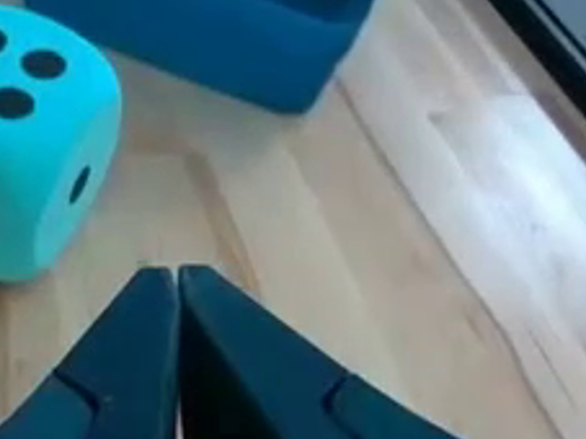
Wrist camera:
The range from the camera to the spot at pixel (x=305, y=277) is 380 mm.
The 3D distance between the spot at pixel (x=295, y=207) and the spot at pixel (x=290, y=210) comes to 3 mm.
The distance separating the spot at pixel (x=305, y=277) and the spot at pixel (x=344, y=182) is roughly 66 mm.
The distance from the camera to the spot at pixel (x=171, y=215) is 379 mm.
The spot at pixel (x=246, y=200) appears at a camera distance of 398 mm.
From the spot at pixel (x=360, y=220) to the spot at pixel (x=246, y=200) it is 54 mm.
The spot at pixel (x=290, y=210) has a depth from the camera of 403 mm.
